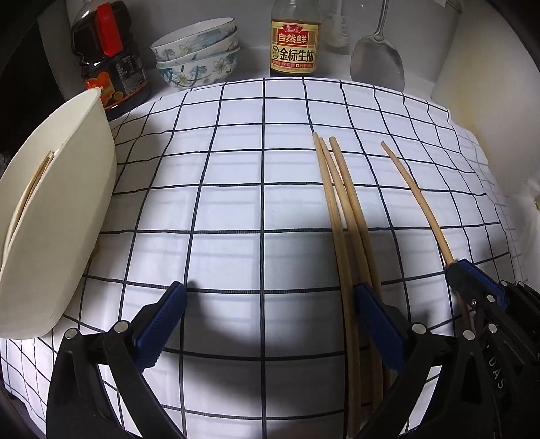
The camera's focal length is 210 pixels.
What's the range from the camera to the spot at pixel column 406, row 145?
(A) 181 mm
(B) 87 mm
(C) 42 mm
A
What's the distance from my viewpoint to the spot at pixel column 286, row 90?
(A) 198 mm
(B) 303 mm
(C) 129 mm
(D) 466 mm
A
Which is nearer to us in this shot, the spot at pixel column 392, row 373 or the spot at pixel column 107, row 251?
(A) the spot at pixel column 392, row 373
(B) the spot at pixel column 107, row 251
A
